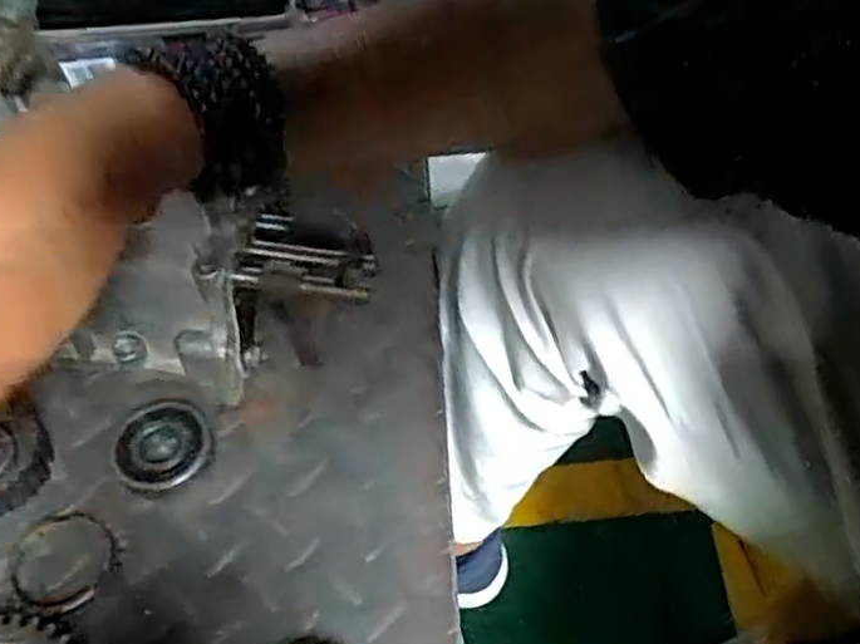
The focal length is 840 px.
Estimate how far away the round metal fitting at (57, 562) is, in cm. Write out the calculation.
Edges: (10, 562), (115, 562)
Actual size ~ 5.1 cm
Size in the image = 115 - 10 = 105 px
Depth = focal length * actual size / size in the image = 840 * 5.1 / 105 = 40.8 cm
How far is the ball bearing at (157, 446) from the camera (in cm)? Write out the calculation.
Edges: (114, 447), (213, 446)
Actual size ~ 5.2 cm
Size in the image = sqrt((213 - 114)**2 + (447 - 446)**2) = 99 px
Depth = focal length * actual size / size in the image = 840 * 5.2 / 99 = 44.1 cm
